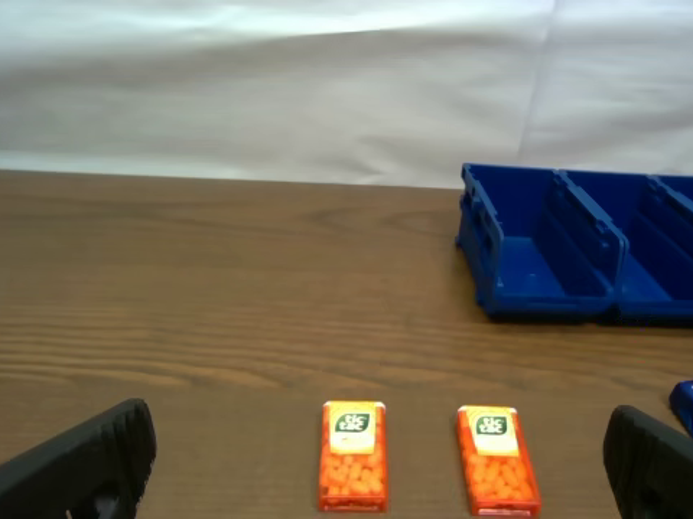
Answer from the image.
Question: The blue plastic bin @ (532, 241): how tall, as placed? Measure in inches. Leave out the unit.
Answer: 3.3

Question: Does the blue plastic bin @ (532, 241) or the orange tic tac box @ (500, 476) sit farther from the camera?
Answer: blue plastic bin

